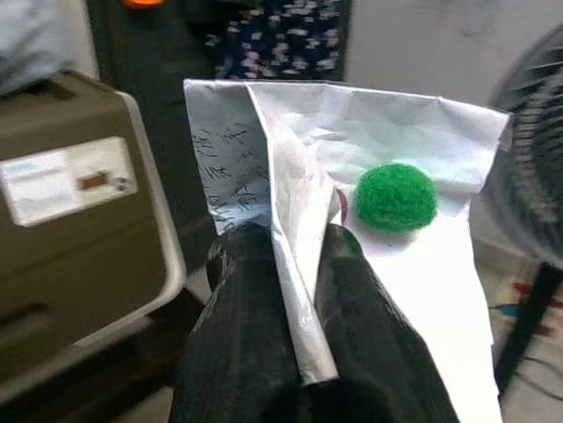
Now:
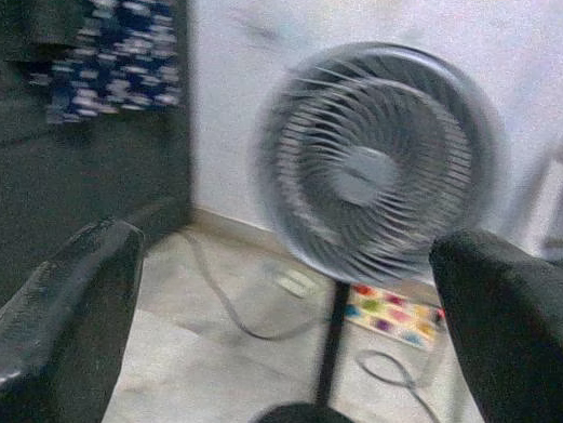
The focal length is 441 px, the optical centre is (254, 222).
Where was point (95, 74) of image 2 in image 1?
[260, 35]
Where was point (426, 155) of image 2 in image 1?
out of view
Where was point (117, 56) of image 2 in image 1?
[285, 18]
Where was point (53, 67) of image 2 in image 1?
[228, 28]
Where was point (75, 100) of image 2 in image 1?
[243, 62]
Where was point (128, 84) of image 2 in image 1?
[285, 47]
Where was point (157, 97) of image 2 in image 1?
[317, 62]
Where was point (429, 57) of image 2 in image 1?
out of view
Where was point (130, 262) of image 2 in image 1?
on the gripper
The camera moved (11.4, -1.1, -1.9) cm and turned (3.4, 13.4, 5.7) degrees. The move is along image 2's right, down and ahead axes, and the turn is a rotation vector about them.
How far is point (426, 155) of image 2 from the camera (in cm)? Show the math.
Same point in image 1: out of view, so can't triangulate
Depth ~ 45.2 cm
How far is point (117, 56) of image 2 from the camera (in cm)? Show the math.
Same point in image 1: (285, 18)
Lens distortion: small
Without the rotation = (285, 18) rotated by (-3.4, -13.4, -5.7) degrees = (163, 49)
Disparity in x = 163 - 117 = 46 px
Pixels from centre = 163 - 254 = -91 px
Depth = (focal length * move right - pixels from centre * move ahead) / disparity = (441 * 11.4 - (-91) * (-1.9)) / 46 = (5027.4 - 172.9) / 46 = 4854.5 / 46 = 105.5 cm
